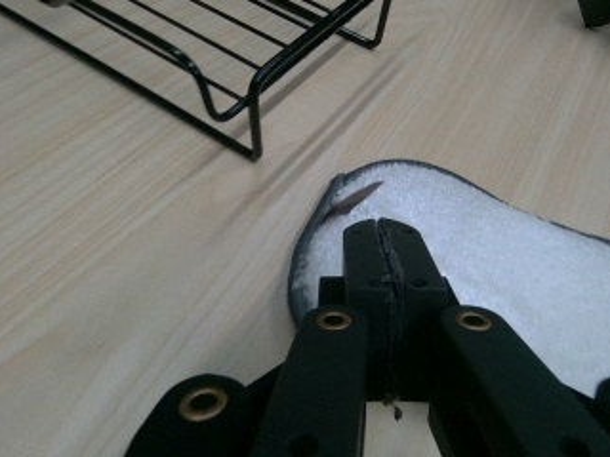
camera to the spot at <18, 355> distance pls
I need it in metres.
0.135
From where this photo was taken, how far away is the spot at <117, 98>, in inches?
7.8
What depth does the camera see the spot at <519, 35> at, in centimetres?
25.2
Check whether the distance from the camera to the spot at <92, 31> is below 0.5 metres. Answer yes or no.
yes
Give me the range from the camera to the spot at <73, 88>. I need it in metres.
0.200
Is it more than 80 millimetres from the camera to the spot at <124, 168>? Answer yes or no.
yes
